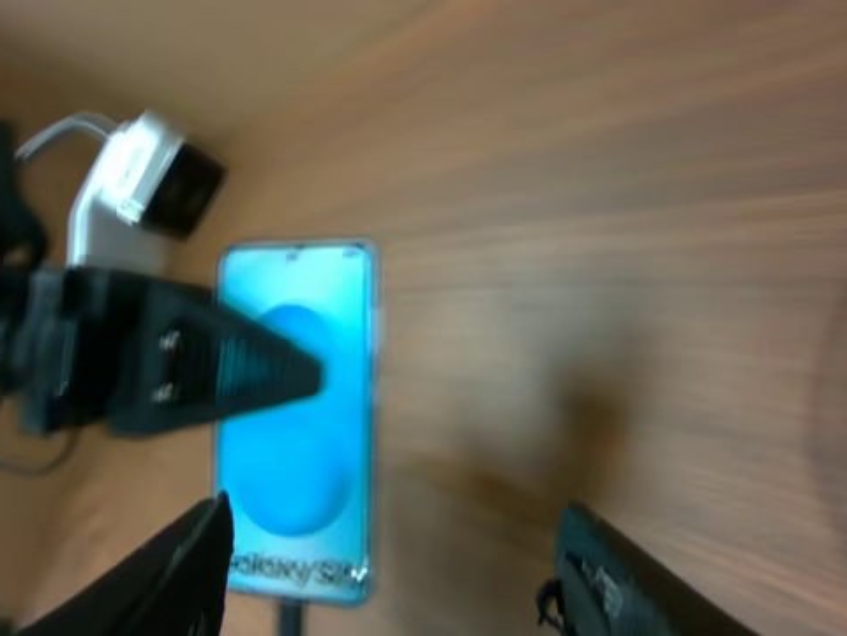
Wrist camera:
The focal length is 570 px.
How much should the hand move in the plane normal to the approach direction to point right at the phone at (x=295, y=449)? 39 mm to the left; 71 mm down
